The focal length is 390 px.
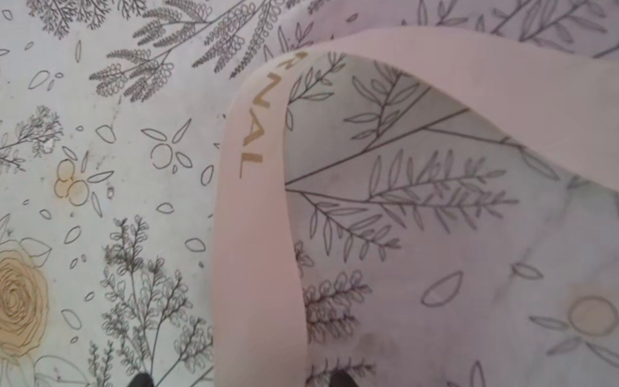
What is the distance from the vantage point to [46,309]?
0.132 meters

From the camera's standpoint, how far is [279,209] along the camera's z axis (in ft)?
0.362

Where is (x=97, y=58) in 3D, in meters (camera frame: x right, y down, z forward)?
(-0.076, -0.045, 0.127)

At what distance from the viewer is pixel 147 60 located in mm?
122

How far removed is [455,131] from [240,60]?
0.062 m

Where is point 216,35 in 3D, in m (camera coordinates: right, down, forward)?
(-0.030, -0.046, 0.117)

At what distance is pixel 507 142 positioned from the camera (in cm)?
10.2

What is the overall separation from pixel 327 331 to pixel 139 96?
0.091 m

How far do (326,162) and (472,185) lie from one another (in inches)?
1.40

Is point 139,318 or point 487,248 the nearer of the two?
point 487,248

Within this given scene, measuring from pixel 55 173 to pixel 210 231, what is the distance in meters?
0.067

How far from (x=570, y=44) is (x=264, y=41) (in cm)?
7.4

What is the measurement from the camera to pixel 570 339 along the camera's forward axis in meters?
0.100

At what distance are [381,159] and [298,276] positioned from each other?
3.8cm

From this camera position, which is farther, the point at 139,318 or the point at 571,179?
the point at 139,318

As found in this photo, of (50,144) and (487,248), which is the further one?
(50,144)

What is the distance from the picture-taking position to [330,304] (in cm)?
11.0

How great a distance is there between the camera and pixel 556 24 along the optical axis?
0.100 metres

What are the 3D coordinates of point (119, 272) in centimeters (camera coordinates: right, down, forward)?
(-6.5, 2.5, 12.5)

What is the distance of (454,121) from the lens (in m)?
0.104

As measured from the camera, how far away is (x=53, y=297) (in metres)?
0.131
